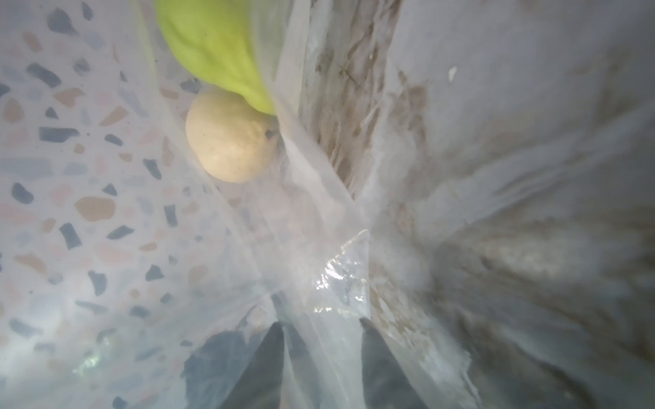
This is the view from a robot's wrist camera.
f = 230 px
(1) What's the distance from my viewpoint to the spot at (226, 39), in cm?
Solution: 13.4
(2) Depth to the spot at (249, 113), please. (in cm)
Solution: 18.1
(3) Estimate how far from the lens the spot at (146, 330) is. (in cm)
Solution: 56.8
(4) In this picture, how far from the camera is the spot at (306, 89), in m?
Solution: 0.144
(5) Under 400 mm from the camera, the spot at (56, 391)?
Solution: no
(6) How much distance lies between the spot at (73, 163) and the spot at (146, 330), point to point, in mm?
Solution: 390
